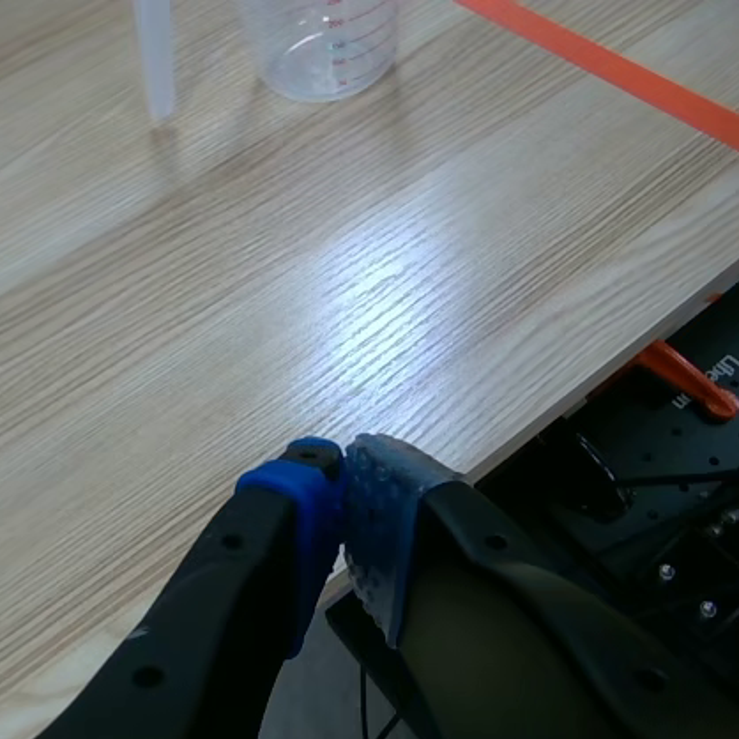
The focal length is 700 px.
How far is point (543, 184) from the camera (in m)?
0.310
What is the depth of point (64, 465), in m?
0.272
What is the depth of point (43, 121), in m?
0.382
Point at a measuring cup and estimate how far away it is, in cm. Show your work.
Location: (315, 48)
Edge pixels: (250, 50), (395, 50)
Apparent size = 395 - 250 = 145 px
Actual size: about 7.3 cm
Distance from the camera = focal length * actual size / apparent size = 700 * 7.3 / 145 = 35.2 cm
